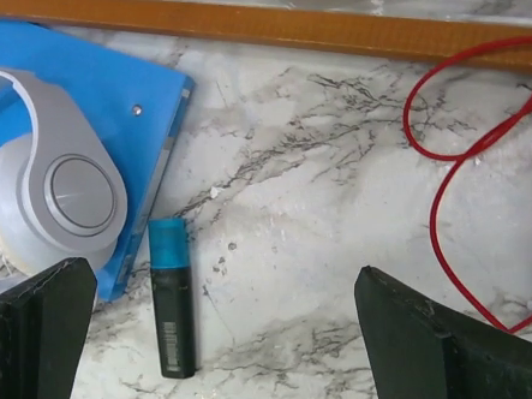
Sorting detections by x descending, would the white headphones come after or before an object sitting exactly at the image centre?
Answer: After.
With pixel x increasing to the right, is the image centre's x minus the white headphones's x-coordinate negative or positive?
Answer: Positive.
